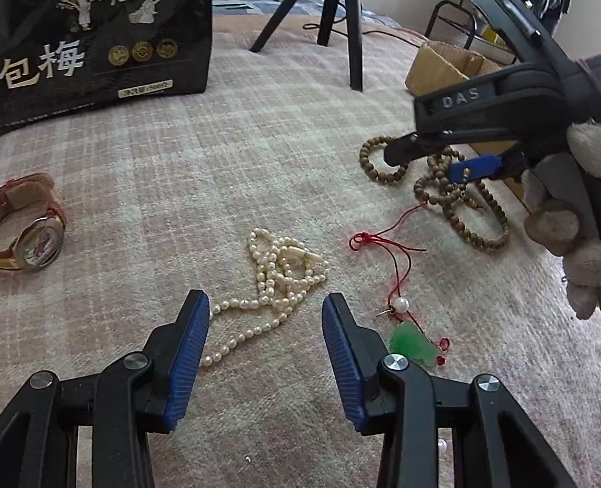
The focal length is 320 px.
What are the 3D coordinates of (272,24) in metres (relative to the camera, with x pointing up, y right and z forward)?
(0.255, -0.027, 0.316)

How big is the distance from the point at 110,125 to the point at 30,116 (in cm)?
7.8

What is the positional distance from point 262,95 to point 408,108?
0.160 m

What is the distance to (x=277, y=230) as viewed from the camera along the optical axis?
7.11 inches

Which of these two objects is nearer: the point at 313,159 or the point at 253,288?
the point at 253,288

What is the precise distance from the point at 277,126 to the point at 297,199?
7.6 centimetres

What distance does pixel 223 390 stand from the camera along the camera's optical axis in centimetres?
12.5

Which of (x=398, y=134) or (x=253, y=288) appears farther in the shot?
(x=398, y=134)

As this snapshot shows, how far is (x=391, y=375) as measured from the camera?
0.079 metres

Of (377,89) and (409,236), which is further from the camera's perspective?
(377,89)

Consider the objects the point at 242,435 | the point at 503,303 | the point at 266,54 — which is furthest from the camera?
the point at 266,54

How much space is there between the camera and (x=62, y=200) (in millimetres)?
155

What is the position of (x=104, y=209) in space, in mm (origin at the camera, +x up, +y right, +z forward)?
(18, -111, 160)

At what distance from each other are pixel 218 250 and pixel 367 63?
347 mm

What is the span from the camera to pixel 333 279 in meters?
0.170

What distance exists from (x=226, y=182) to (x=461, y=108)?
0.467 ft

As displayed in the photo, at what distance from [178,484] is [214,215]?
5.48 inches

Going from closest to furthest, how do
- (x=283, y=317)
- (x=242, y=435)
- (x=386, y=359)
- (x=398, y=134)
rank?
(x=386, y=359) → (x=242, y=435) → (x=283, y=317) → (x=398, y=134)

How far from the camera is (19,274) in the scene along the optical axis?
12.2 cm

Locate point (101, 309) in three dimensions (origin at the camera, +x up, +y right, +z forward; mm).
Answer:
(-33, -91, 129)

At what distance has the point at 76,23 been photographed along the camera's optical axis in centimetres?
15.4

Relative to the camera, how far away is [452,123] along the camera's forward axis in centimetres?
15.1

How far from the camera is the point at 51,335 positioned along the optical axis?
11.3cm
